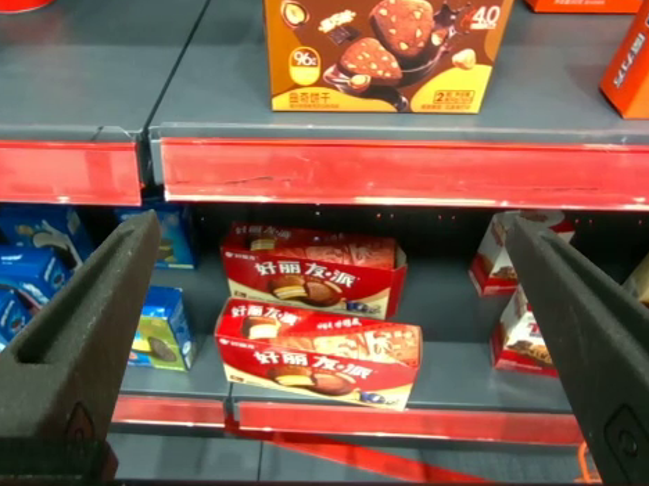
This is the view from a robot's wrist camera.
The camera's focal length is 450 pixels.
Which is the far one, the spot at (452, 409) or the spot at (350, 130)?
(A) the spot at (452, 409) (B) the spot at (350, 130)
A
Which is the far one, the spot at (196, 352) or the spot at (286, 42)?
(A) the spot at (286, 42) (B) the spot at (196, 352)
B
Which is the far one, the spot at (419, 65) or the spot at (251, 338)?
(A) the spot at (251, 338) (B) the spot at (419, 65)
A
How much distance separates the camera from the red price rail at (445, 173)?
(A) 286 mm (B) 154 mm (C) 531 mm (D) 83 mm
A
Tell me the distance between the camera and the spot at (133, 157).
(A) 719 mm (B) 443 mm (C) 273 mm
C
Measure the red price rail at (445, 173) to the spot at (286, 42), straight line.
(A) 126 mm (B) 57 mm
A
